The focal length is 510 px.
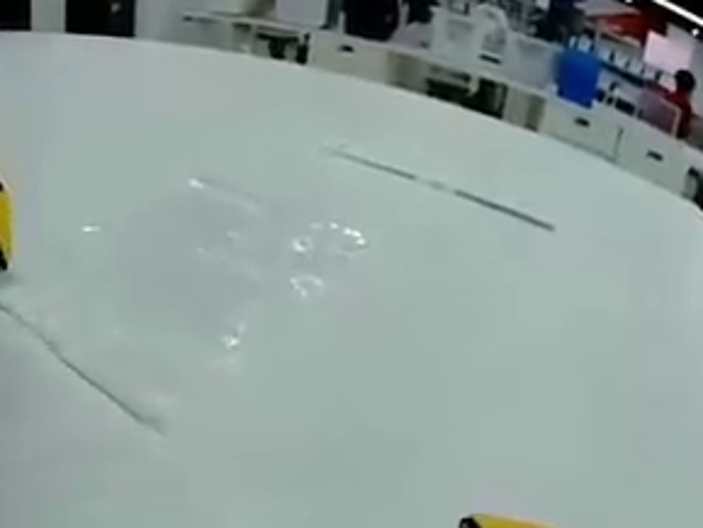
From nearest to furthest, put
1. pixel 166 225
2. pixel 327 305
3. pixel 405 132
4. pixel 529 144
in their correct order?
pixel 327 305
pixel 166 225
pixel 405 132
pixel 529 144

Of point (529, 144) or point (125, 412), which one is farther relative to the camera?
point (529, 144)

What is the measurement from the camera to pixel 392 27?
2.347 metres

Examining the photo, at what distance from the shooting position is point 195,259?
33.7 centimetres

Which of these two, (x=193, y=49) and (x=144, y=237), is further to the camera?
(x=193, y=49)

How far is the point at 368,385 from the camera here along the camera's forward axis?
0.272 meters

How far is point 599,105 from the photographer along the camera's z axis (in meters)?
2.265

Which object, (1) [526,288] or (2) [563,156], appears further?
(2) [563,156]

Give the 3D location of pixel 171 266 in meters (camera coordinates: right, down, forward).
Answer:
(-0.118, 0.002, 0.323)

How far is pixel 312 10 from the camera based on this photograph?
2312mm

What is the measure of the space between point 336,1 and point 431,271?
91.62 inches

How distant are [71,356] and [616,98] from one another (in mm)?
3070

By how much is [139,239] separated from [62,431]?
181 millimetres

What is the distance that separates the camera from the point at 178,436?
20.9 cm

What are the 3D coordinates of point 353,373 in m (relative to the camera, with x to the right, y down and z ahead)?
(0.003, 0.059, 0.278)

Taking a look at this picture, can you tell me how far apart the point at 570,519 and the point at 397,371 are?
0.130 metres

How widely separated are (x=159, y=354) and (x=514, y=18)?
19.041ft

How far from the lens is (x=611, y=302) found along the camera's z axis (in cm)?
44.4

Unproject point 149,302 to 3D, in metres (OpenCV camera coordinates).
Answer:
(-0.117, 0.023, 0.284)

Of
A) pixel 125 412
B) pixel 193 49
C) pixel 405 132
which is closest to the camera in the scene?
pixel 125 412

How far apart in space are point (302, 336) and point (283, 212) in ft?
0.544

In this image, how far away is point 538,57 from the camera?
2332mm

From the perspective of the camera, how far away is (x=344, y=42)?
2308 millimetres
